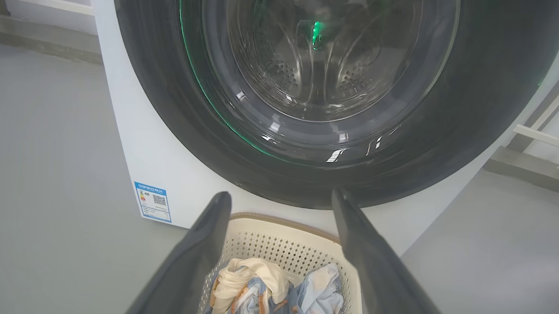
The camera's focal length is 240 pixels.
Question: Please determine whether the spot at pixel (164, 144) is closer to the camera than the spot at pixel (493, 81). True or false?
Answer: False.

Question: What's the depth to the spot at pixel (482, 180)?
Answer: Approx. 105.6 centimetres.

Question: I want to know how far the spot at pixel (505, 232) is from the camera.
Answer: Approx. 77.6 centimetres.

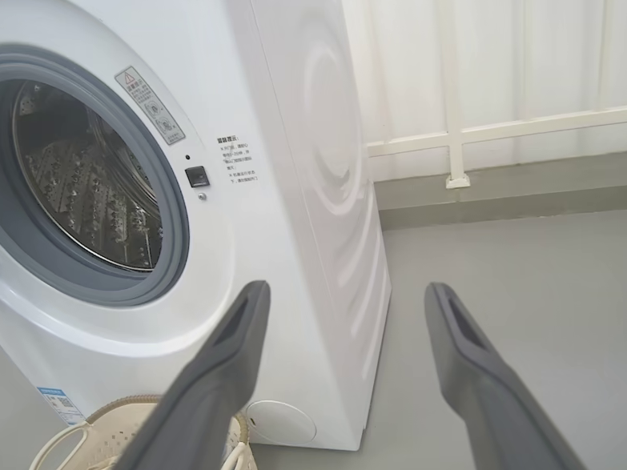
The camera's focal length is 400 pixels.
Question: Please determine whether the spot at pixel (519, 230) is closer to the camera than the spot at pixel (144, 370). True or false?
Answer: False.

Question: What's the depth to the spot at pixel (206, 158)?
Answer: Approx. 41.6 centimetres.

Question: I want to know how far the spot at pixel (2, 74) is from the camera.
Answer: Approx. 44.3 centimetres.

